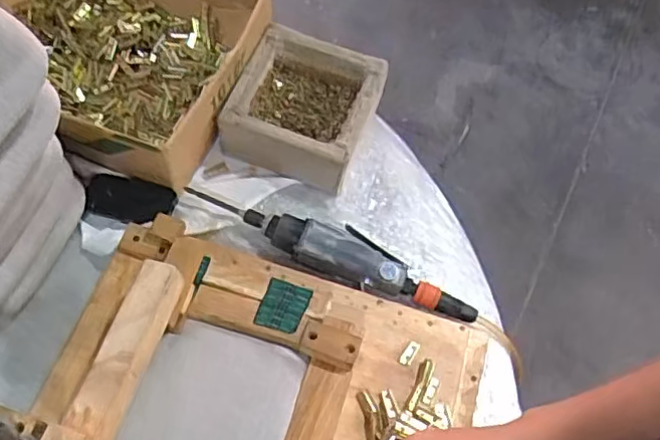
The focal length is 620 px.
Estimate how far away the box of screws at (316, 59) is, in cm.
78.7
